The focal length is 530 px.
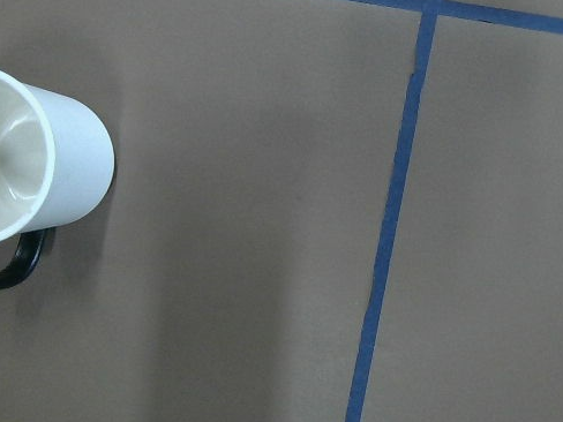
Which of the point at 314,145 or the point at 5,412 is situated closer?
the point at 314,145

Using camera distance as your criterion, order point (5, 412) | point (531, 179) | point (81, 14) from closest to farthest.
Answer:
point (531, 179) < point (81, 14) < point (5, 412)

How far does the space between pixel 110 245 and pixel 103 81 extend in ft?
0.370

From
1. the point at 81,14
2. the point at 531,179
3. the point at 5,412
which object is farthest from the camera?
the point at 5,412

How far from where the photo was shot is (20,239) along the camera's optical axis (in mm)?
360

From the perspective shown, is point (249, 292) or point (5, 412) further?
point (5, 412)

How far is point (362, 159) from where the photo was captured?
35.1cm

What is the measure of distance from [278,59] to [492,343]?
235 mm

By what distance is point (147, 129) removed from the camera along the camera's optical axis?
0.368m

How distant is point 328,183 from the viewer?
35.4cm

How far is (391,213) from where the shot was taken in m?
0.351

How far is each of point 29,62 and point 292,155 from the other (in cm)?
19.4

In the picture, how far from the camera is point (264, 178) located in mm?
360

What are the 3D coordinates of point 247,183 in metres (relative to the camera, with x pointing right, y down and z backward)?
(-0.023, -0.018, -0.361)

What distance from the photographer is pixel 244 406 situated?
372mm

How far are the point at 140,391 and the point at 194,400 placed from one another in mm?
39

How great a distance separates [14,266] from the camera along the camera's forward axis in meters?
0.351

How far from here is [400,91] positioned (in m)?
0.345

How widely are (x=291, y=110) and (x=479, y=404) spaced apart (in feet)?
0.762

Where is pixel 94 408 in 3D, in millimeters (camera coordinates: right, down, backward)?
(-130, 138, -385)

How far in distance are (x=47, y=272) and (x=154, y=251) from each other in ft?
0.255

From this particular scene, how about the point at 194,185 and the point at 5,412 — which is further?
the point at 5,412

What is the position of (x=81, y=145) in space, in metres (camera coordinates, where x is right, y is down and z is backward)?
(-0.118, -0.039, -0.322)
